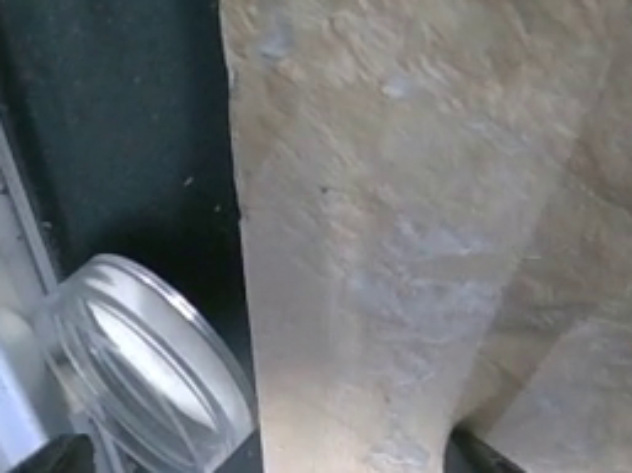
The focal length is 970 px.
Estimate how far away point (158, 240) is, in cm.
14.3
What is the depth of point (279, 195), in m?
0.112
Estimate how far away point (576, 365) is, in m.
0.123
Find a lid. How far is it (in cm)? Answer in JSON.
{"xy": [138, 358], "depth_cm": 15.7}
